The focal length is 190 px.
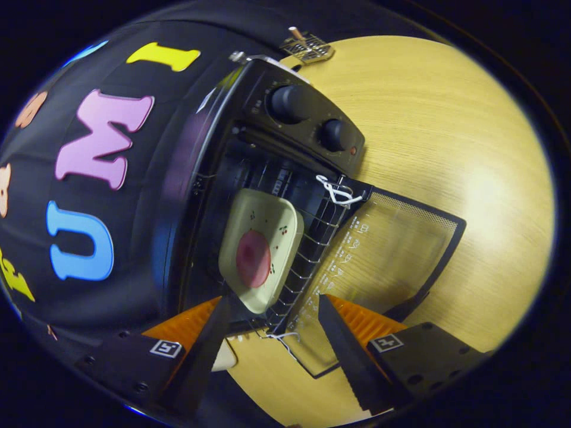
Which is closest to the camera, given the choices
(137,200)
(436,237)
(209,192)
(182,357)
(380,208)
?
(182,357)

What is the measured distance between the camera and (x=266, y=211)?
226 mm

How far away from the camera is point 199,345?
0.070 metres

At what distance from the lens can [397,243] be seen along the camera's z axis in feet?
0.596

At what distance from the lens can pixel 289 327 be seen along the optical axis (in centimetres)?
26.1

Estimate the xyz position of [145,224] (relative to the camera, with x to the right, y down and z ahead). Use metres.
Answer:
(-0.492, 0.040, 0.560)

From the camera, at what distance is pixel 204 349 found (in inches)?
2.75

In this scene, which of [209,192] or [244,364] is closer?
[209,192]

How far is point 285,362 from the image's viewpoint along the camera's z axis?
245mm

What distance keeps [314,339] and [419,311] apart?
0.155m

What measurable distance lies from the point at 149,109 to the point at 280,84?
63.1 cm

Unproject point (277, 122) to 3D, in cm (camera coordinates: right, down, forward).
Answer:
(-0.5, -7.7, 12.8)

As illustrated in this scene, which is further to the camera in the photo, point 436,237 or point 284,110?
point 436,237

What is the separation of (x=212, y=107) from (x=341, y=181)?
15.2cm

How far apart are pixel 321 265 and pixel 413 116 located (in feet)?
0.861

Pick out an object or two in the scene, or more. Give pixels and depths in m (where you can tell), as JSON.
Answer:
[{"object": "door", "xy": [389, 249], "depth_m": 0.187}, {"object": "food", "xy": [254, 258], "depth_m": 0.228}, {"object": "wooden tabletop", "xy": [449, 131]}, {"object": "wire rack", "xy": [313, 246]}]

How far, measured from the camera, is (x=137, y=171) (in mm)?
497

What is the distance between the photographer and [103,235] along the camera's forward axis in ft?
1.500
